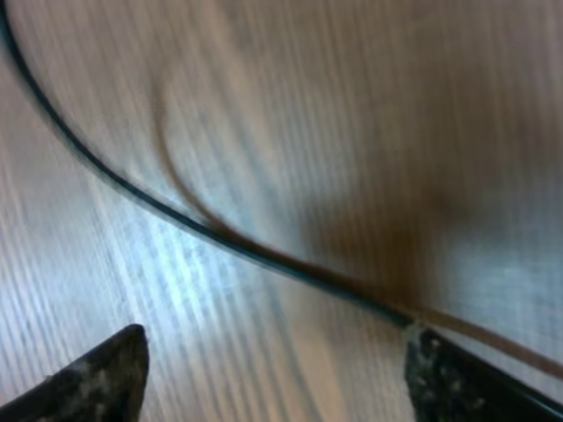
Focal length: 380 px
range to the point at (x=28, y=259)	17.3 cm
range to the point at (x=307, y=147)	12.9 cm
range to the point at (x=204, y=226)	14.5 cm
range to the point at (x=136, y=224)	15.3 cm
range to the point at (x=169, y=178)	14.6 cm
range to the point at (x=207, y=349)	15.4 cm
